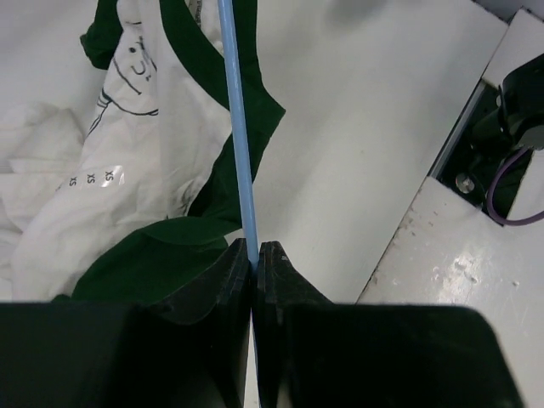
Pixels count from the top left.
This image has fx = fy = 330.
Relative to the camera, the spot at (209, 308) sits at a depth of 73 mm.
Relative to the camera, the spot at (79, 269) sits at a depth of 330 mm.
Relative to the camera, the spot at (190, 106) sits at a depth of 248 mm.
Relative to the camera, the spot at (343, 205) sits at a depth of 434 mm.
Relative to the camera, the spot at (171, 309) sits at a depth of 70 mm.
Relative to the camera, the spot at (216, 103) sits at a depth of 236 mm.
